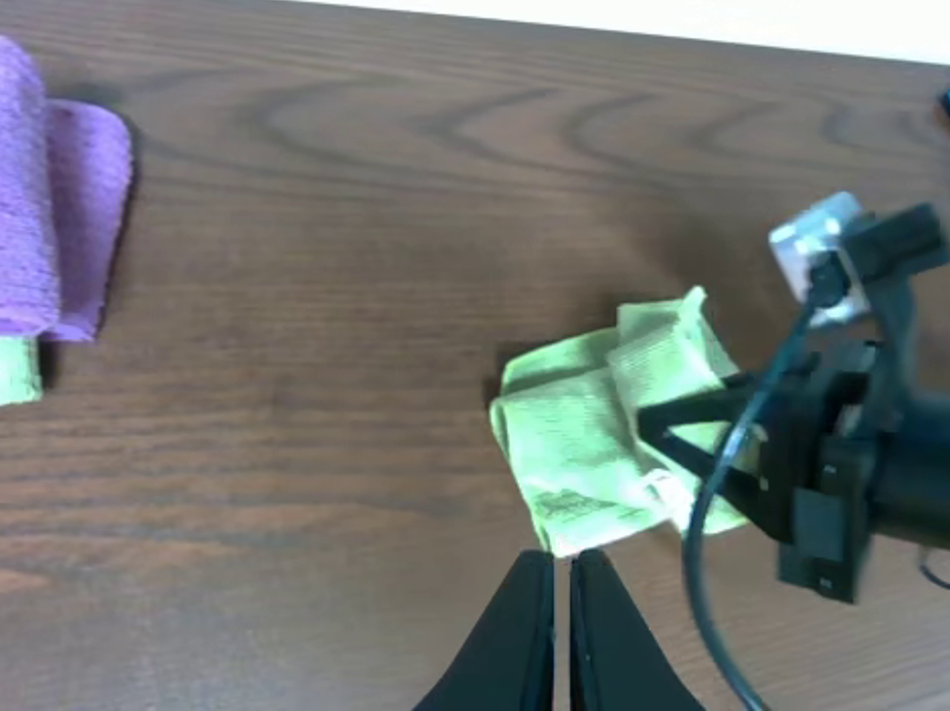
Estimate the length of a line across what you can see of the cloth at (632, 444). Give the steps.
Actual size: about 11.5 cm
Edge pixels: (588, 334), (664, 521)
Size in the image = sqrt((664 - 588)^2 + (521 - 334)^2) = 202 px
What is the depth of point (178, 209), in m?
0.356
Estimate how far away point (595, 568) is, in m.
0.085
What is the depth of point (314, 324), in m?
0.355
